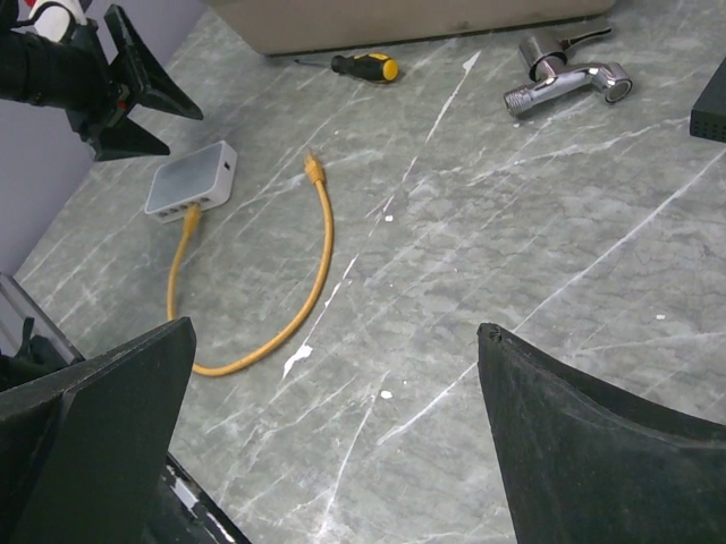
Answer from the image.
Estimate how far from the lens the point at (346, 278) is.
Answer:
39.5 cm from the camera.
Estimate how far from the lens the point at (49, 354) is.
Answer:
52.9 cm from the camera.
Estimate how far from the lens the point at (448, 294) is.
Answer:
34.7 cm from the camera.
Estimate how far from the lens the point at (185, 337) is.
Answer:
14.4 cm from the camera.
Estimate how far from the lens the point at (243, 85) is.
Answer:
59.5 cm from the camera.
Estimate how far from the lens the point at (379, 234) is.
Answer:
39.9 cm from the camera.
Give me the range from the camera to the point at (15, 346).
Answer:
Approximately 58.1 cm.
